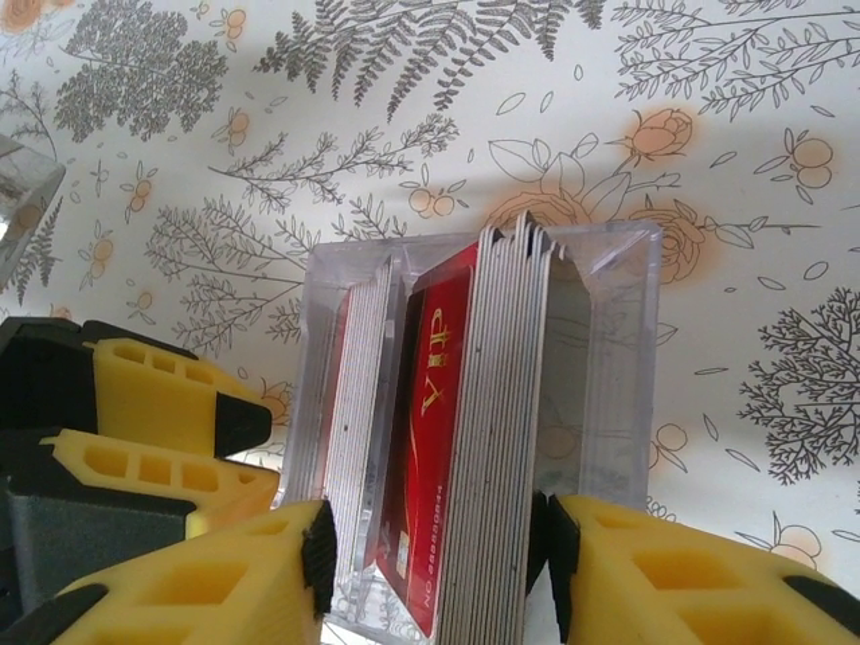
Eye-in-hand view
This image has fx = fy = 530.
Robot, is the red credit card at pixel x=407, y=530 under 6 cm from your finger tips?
Yes.
